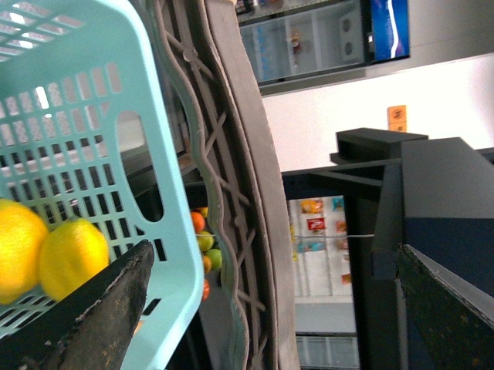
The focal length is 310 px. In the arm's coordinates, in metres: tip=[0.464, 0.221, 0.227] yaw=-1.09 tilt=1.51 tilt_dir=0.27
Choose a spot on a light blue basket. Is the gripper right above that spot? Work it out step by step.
Light blue basket: at (93, 92)
Where the gripper would land: (273, 252)
Error right in the image ≈ 0.004 m
Error up in the image ≈ 0.206 m
Image right, in the arm's axes = (cos(yaw), sin(yaw)) = (cos(-1.09), sin(-1.09)) = (0.462, -0.887)
Image up, in the arm's axes = (-sin(yaw), cos(yaw)) = (0.887, 0.462)
Move = error right * image right + error up * image up = 0.004 * (0.462, -0.887) + 0.206 * (0.887, 0.462) = (0.185, 0.092) m
New position = tip + move = (0.464, 0.221) + (0.185, 0.092) = (0.649, 0.313) m
Distance to move = sqrt(0.185^2 + 0.092^2) = 0.207 m
Lined up (within 0.02 m)? 0.207 >= 0.02, so no
